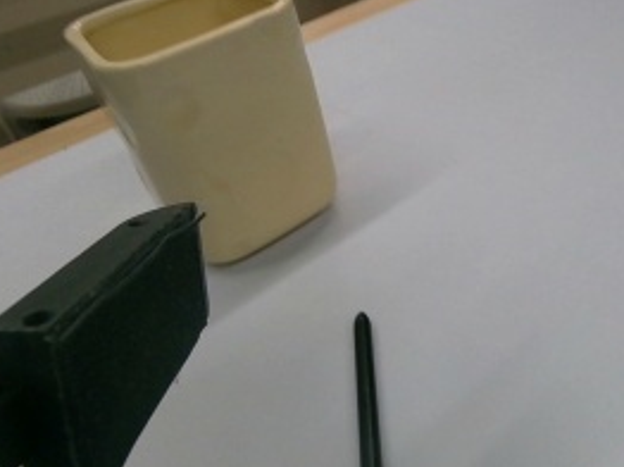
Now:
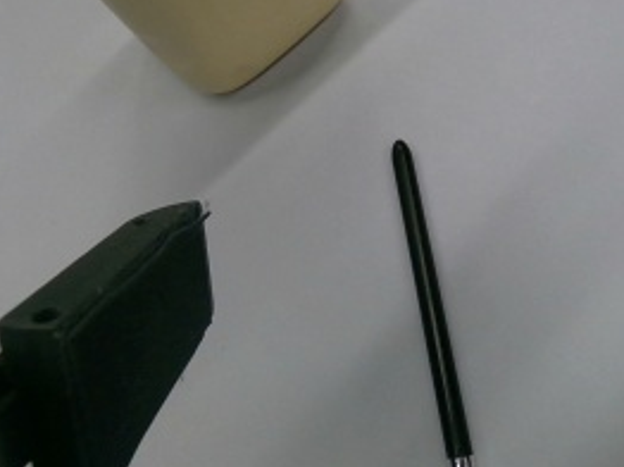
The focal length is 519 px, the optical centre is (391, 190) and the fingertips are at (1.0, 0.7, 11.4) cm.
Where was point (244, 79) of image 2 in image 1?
[240, 255]
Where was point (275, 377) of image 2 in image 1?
out of view
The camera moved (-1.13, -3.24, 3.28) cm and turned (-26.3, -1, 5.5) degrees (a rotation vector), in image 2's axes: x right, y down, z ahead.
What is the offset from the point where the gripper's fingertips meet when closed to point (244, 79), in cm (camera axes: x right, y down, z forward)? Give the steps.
Match in image 1: (240, 255)
Lens distortion: small
Without the rotation = (240, 255) rotated by (26.3, 1, -5.5) degrees = (239, 25)
Shift in y = 25 - 79 = -54 px
Pixels from centre = 25 - 190 = -165 px
Depth = (focal length × move down - pixels from centre × move ahead) / shift = (519 × (-3.24) - (-165) × 3.28) / (-54) = (-1681.56 - (-541.2)) / (-54) = -1140.36 / (-54) = 21.1 cm
Right of the camera = (x - centre x) × depth / focal length = (244 - 391) × 21.1 / 519 = -6.0 cm
Down from the camera = (y - centre y) × depth / focal length = (79 - 190) × 21.1 / 519 = -4.5 cm
Offset = (right, down, depth) - fingertips = (-6.0, -4.5, 21.1) - (1.0, 0.7, 11.4) = (-7.0, -5.2, 9.7) cm
Between the fingers? no
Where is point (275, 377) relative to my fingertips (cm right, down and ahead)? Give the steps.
Match in image 1: out of view, so can't triangulate
Depth by eye ≈ 16.5 cm
Right of the camera = (x - centre x) × depth / focal length = (275 - 391) × 16.5 / 519 = -3.7 cm
Down from the camera = (y - centre y) × depth / focal length = (377 - 190) × 16.5 / 519 = 5.9 cm
Offset = (right, down, depth) - fingertips = (-3.7, 5.9, 16.5) - (1.0, 0.7, 11.4) = (-4.7, 5.2, 5.1) cm
Between the fingers? no
